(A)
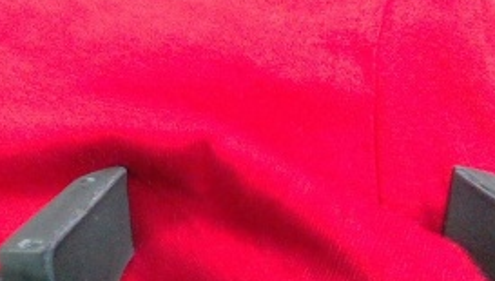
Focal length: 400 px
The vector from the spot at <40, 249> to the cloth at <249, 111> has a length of 2.7 inches.
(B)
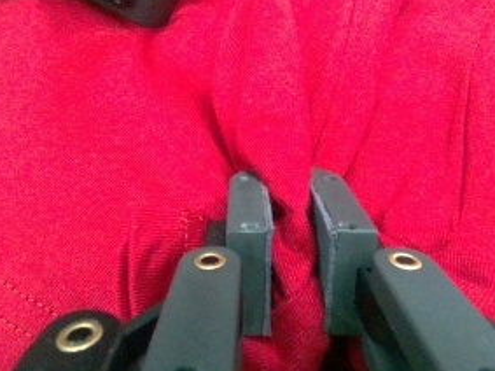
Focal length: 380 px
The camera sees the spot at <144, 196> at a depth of 3.9 inches.
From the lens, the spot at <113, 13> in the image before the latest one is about 5.7 inches away.
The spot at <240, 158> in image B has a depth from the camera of 3.9 inches.
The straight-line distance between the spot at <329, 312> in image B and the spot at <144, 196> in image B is 2.1 inches.
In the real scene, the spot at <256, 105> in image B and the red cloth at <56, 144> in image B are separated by 2.3 inches, point to point.
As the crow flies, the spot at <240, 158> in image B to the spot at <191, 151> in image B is 0.7 inches.
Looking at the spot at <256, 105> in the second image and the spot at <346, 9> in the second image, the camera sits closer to the spot at <256, 105> in the second image.
